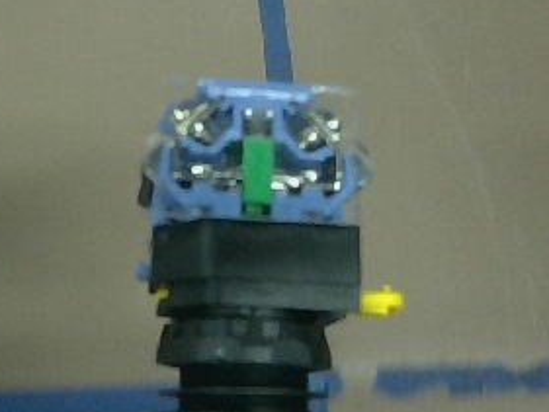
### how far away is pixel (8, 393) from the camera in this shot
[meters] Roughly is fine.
0.29 meters

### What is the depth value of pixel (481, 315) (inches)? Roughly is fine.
13 inches

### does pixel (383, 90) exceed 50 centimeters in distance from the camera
nope

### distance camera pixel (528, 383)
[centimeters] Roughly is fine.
32 centimeters

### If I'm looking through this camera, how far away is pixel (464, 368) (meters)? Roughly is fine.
0.32 meters

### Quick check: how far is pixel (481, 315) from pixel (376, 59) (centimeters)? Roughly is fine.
10 centimeters

